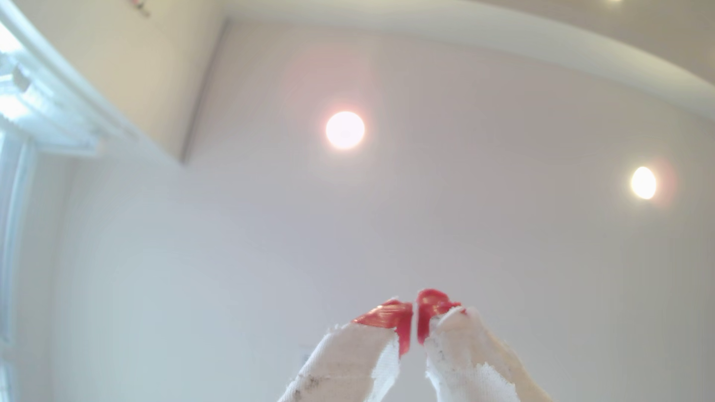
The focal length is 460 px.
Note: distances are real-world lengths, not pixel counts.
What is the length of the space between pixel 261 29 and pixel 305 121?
212 mm

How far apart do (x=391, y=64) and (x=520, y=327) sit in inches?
19.63

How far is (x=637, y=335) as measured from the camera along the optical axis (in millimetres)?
708

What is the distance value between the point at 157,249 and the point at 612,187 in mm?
819

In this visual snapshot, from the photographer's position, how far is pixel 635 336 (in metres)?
0.708

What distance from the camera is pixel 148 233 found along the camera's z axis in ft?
2.331

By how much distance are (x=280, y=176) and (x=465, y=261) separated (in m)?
0.326

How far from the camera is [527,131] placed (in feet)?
2.484

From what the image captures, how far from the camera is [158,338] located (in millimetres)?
685

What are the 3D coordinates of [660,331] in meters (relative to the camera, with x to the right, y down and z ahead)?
(0.563, 0.242, 0.709)

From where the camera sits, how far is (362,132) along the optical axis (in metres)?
0.745

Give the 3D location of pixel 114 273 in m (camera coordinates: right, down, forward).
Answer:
(-0.472, 0.114, 0.699)

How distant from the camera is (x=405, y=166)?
739mm

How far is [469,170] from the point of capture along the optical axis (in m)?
0.742

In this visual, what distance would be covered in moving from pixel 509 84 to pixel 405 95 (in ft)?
0.632

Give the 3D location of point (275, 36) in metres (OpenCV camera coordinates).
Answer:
(-0.182, -0.317, 0.768)

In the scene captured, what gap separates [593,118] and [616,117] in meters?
0.058

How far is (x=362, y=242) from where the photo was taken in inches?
28.30
